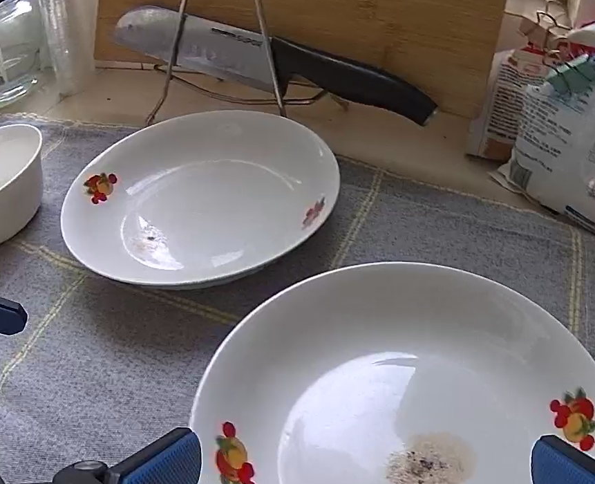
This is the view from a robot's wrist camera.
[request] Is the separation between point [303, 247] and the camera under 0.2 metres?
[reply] Nope
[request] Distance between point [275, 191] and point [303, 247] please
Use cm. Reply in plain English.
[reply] Point [303, 247] lies at a distance from point [275, 191] of about 5.3 centimetres.
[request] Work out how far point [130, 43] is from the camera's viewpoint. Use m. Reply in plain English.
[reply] The distance between the lens and point [130, 43] is 0.426 metres.
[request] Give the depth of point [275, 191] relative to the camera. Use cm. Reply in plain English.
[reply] Point [275, 191] sits 35.2 centimetres from the camera.
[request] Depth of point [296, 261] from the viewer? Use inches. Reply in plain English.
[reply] The z-distance from the camera to point [296, 261] is 12.2 inches.
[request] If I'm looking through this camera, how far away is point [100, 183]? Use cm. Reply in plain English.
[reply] Point [100, 183] appears at a camera distance of 34.8 centimetres.
